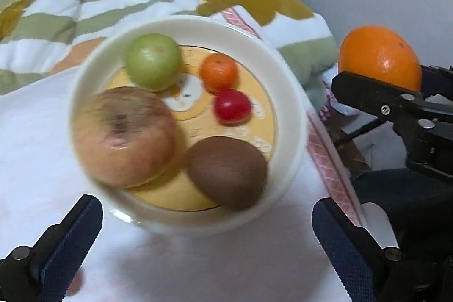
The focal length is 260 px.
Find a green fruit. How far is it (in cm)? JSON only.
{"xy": [152, 60], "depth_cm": 20.1}
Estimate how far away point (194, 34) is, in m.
0.255
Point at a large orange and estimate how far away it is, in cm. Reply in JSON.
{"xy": [376, 52], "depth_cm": 11.6}
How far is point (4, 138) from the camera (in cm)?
20.1
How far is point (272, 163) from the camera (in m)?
0.214
